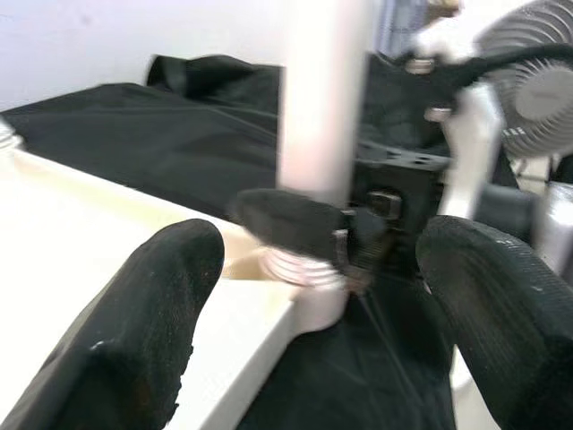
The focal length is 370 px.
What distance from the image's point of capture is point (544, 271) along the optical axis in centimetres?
6.6

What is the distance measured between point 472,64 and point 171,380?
0.138 metres

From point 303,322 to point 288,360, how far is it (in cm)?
2.1

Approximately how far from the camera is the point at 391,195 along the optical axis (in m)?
0.158

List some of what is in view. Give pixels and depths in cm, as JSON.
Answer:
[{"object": "fan", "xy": [528, 90], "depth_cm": 39.6}]

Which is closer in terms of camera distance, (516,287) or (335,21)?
(516,287)

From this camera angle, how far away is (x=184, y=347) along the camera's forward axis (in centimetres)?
7.7

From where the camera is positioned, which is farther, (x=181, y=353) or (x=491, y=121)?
(x=491, y=121)

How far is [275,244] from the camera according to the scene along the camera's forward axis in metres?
0.165

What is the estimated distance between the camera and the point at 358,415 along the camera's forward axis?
0.587 feet

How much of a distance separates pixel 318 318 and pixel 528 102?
0.374 m

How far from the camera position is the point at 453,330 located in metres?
0.086

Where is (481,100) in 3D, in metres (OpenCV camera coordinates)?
(0.069, -0.042, 0.127)

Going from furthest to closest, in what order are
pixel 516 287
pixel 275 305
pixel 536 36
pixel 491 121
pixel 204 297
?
pixel 536 36 → pixel 275 305 → pixel 491 121 → pixel 204 297 → pixel 516 287

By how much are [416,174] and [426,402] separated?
117 mm

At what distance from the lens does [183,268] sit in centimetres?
7.6

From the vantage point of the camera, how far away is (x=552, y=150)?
0.423 m

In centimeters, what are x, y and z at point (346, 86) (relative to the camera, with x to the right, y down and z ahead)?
(2.4, -5.4, 14.8)
